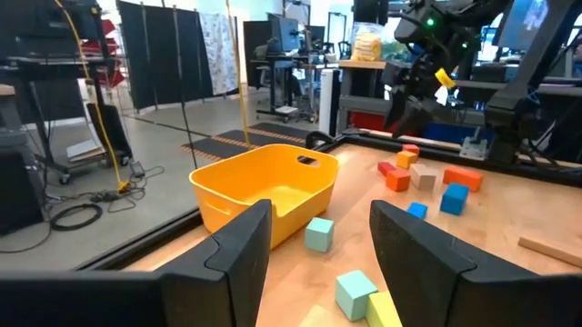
In the wrist camera image, does the light-blue cube at [355, 286] need to be moved right or left to be at the yellow tray at [264, 173]? Format: JSON
=> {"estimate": "left"}
Say whether the light-blue cube at [355, 286] appears up or down from the yellow tray at [264, 173] in the image. Format: JSON
=> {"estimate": "down"}
If the light-blue cube at [355, 286] were pushed to the yellow tray at [264, 173], would it move closer to the viewer or farther from the viewer? Format: JSON
=> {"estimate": "farther"}
